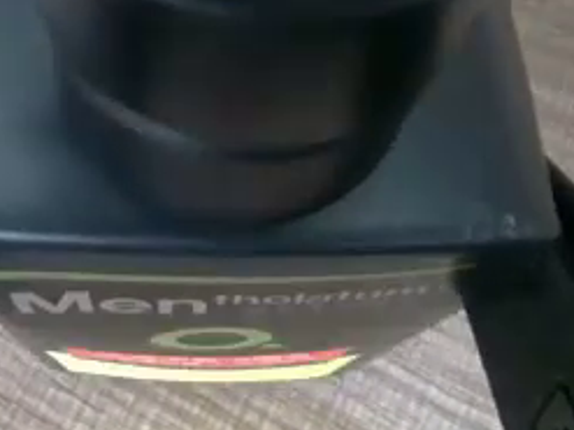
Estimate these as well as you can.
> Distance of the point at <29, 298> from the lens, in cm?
Estimated at 8.2 cm.
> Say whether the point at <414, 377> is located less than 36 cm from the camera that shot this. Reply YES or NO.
YES.
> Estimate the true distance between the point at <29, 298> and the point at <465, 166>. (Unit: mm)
Roughly 48 mm in a straight line.
